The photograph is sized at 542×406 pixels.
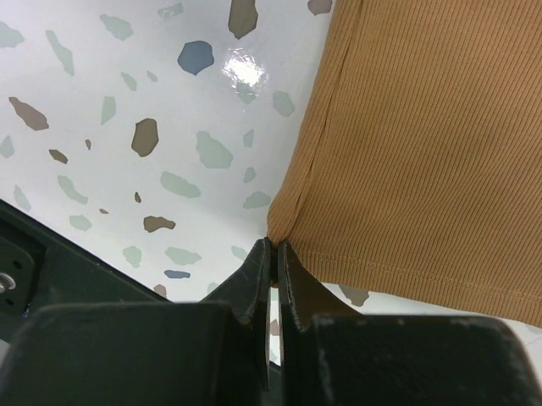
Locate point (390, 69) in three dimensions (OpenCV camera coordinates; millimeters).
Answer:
(41, -51, 121)

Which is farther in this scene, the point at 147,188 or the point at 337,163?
the point at 147,188

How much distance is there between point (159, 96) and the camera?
0.472ft

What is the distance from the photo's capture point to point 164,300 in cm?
20.5

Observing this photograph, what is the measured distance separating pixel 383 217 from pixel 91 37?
0.477 ft

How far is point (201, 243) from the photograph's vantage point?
177 millimetres

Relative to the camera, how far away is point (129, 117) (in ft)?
0.496

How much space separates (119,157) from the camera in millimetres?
162

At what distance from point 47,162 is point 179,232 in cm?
7.8

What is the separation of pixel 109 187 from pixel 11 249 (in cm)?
8.2

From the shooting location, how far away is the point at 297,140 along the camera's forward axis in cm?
14.0

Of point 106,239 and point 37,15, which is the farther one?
point 106,239

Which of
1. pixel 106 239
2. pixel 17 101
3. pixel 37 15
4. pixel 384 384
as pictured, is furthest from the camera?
pixel 106 239

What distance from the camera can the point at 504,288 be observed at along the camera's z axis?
5.98 inches

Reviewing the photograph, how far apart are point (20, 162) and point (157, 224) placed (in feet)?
0.266

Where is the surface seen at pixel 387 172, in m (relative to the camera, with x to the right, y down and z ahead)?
(0.045, -0.015, 0.138)

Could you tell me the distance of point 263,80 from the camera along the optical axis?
132 mm

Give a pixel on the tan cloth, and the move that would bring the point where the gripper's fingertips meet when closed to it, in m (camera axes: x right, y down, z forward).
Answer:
[423, 127], offset (0.058, -0.049, -0.021)
